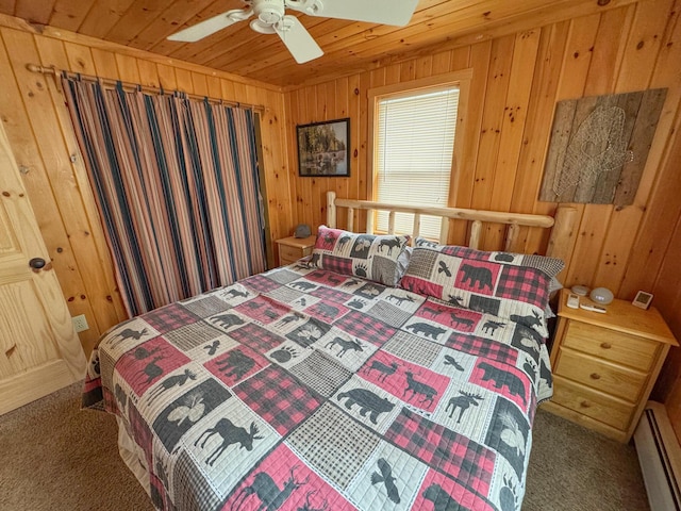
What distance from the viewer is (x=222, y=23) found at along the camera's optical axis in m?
1.18

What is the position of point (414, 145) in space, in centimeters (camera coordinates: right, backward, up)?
(60, -222, 89)

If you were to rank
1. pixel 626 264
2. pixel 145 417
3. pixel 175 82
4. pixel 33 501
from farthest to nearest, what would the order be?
pixel 175 82, pixel 626 264, pixel 33 501, pixel 145 417

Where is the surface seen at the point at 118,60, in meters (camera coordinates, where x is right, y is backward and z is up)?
(-1.53, -1.89, 1.34)

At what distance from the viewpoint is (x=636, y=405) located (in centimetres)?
142

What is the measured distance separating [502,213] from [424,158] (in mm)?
734

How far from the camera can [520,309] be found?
150 centimetres

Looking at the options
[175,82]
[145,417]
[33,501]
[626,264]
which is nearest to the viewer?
[145,417]

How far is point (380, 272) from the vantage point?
200 centimetres

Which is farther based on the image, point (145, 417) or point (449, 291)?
point (449, 291)

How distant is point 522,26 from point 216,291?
2547 millimetres

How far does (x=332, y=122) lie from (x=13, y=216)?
7.68ft

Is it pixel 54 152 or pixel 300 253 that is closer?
pixel 54 152

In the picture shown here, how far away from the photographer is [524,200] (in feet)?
6.01

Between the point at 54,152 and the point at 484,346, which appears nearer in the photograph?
the point at 484,346

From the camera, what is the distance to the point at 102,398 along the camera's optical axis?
1.53 metres

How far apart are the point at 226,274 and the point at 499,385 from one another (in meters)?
2.36

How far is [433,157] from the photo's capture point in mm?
2156

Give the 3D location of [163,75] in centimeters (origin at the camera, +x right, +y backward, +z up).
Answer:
(-135, -210, 138)

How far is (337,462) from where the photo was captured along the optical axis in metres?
0.82

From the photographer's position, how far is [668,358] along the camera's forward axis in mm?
1515

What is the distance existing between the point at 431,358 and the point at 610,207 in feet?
4.61

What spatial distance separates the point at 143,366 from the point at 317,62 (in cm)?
238
